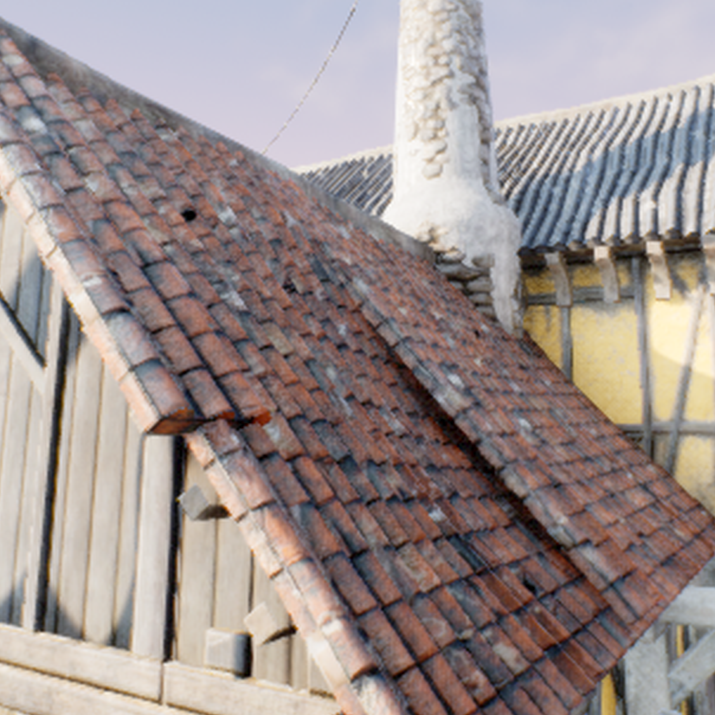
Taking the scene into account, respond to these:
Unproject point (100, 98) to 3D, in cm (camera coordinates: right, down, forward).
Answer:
(-143, -146, 408)

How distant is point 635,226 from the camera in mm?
7715

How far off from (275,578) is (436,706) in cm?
55

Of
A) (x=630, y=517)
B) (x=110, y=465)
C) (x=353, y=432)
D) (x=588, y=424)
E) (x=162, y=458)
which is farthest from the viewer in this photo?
(x=588, y=424)

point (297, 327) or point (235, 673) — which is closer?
point (235, 673)

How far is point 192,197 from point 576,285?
560 centimetres

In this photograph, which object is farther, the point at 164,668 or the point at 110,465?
the point at 110,465

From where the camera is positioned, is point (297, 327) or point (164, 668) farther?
point (297, 327)

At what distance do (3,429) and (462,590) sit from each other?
6.50ft

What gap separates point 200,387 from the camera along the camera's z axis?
94.8 inches

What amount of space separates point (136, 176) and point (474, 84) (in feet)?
19.2

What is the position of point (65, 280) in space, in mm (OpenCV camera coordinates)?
(-959, -261, 2459)

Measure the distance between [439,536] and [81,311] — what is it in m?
1.63

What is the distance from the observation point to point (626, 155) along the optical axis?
9.49 meters

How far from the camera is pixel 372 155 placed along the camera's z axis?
43.7ft

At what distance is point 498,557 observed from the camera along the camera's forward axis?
11.4 ft

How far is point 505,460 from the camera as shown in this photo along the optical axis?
414 cm

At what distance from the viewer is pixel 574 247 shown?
7.94 metres

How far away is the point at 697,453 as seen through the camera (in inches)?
304

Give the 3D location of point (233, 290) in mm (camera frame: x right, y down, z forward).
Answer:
(-550, -310, 3327)

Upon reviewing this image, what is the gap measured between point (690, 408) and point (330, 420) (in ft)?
18.9

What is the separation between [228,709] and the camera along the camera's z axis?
7.97 feet

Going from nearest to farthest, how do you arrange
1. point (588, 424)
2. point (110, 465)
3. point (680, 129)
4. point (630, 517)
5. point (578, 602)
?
point (110, 465) < point (578, 602) < point (630, 517) < point (588, 424) < point (680, 129)
